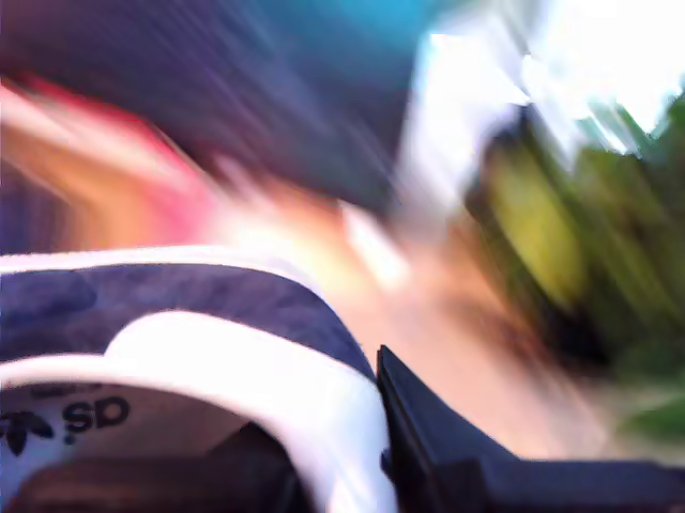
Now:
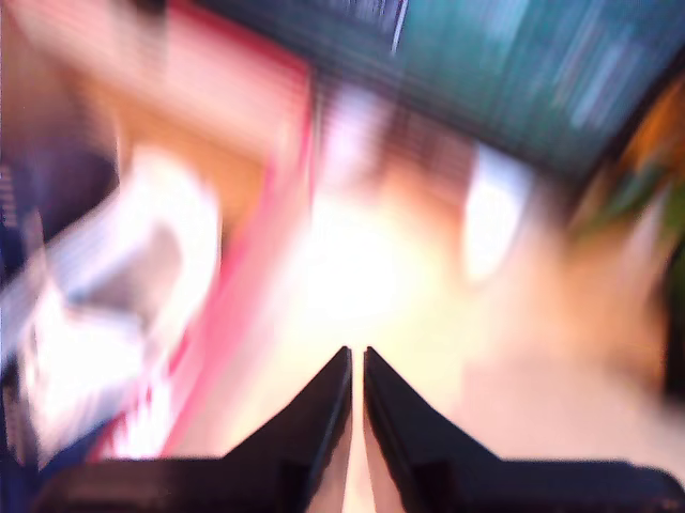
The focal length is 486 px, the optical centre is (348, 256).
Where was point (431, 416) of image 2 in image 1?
on the gripper
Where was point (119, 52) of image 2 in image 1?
[56, 113]
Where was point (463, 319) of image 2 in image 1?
[368, 302]
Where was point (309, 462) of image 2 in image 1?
on the gripper
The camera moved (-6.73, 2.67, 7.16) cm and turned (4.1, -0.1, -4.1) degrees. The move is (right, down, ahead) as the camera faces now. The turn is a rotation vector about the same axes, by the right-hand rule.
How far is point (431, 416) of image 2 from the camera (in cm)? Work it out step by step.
In image 1: it moves with the camera, so can't triangulate
Depth: about 9.2 cm
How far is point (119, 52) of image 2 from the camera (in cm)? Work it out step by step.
In image 1: (56, 113)
Lens distortion: small
Without the rotation = (56, 113) rotated by (-4.1, 0.1, 4.1) degrees = (72, 130)
Parallax in y = 130 - 52 = 78 px
Pixels from centre = 130 - 256 = -126 px
Depth = (focal length * move down - pixels from centre * move ahead) / parallax = (486 * 2.67 - (-126) * 7.16) / 78 = (1297.62 - (-902.16)) / 78 = 2199.78 / 78 = 28.2 cm
